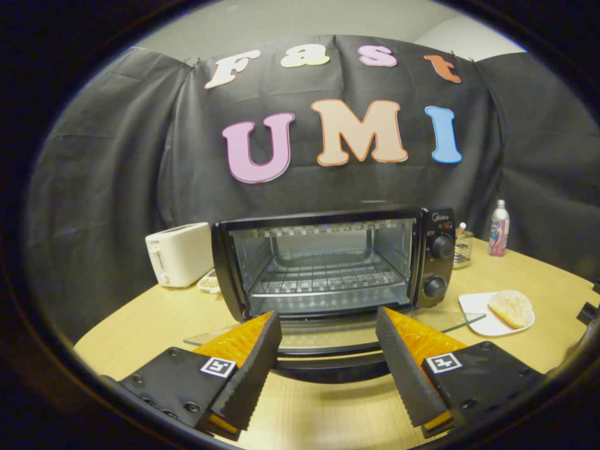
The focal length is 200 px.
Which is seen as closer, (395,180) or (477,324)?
(477,324)

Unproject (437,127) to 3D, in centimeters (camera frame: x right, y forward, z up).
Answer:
(56.2, 63.1, 49.6)

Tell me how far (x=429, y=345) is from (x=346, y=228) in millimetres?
184

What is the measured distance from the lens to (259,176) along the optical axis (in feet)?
2.44

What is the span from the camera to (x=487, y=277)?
0.31 meters

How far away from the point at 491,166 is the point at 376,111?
64.3 centimetres

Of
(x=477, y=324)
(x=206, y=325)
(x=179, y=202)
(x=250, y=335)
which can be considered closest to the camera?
(x=250, y=335)

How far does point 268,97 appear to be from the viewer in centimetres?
68.3

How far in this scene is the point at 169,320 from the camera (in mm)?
299

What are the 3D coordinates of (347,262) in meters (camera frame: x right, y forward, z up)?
(0.103, 0.432, -0.093)

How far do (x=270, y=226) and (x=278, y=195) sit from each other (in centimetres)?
52.3

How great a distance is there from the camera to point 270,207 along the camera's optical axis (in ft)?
2.50

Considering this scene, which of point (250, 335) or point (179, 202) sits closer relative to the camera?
point (250, 335)

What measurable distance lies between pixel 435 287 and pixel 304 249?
0.32 meters

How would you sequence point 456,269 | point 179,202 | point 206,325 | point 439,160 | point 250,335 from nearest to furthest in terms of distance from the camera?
point 250,335 < point 206,325 < point 456,269 < point 439,160 < point 179,202

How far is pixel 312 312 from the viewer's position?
27.6 centimetres

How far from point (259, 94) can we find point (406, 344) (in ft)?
3.14

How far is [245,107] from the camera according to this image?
700 mm

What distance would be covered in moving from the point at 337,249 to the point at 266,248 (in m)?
0.18

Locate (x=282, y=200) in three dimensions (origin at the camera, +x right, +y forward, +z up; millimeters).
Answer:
(-67, 753, 105)

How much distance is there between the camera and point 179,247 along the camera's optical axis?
45.1 centimetres

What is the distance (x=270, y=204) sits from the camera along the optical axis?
760mm

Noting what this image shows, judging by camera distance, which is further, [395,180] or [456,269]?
[395,180]
